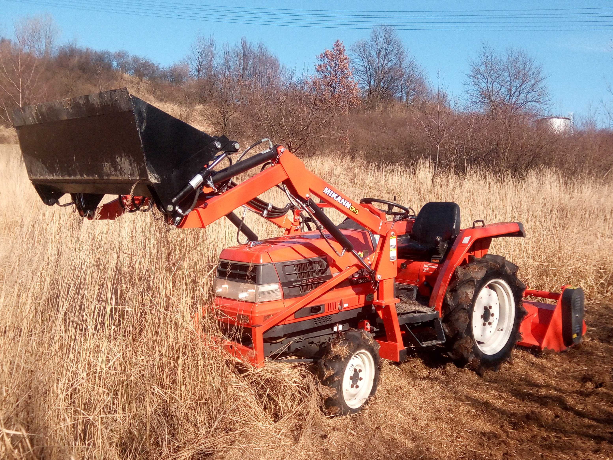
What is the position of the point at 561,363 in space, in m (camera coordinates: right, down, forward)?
(2.19, 1.15, 4.92)

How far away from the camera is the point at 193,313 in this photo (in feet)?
11.9

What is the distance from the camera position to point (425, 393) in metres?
4.23

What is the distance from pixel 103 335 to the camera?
3150 mm

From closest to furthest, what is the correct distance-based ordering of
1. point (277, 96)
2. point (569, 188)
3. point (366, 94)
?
point (569, 188), point (277, 96), point (366, 94)

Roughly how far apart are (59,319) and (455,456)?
2324mm

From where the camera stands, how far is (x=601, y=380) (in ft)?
14.7

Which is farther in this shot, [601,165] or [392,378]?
[601,165]

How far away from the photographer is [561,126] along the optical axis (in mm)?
17452

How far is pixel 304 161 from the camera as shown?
15315 millimetres

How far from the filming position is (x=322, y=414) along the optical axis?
3.58m

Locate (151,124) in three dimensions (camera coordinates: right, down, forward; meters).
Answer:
(-0.75, -0.50, 2.80)

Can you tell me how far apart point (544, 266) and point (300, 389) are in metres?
4.95

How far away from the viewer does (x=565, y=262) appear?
7.32 metres

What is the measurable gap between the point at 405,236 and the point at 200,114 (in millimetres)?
11820

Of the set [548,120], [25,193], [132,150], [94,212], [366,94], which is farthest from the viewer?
[366,94]

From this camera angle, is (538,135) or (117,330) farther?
(538,135)

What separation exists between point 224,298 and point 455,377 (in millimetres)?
1997

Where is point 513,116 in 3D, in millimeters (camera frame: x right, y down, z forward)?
(5790, -3174, 16275)

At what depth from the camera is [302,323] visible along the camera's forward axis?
149 inches

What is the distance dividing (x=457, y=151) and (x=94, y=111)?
1392cm

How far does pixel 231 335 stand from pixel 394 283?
1462 mm

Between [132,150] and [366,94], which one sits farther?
[366,94]
